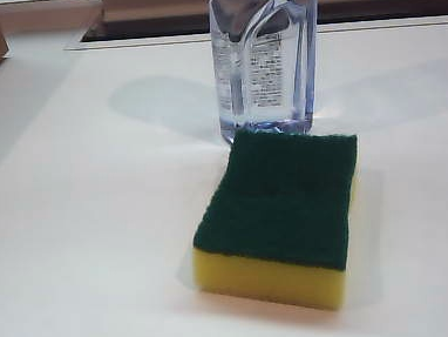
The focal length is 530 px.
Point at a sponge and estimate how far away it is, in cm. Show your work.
Pixel: (272, 236)
Edges: (207, 210), (346, 223)
Size in pixels = sqrt((346 - 207)**2 + (223 - 210)**2) = 140 px
Physical size ~ 6.6 cm
Depth = focal length * physical size / size in pixels = 530 * 6.6 / 140 = 25.0 cm
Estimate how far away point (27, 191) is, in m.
0.350
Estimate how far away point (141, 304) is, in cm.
26.1
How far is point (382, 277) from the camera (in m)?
0.253
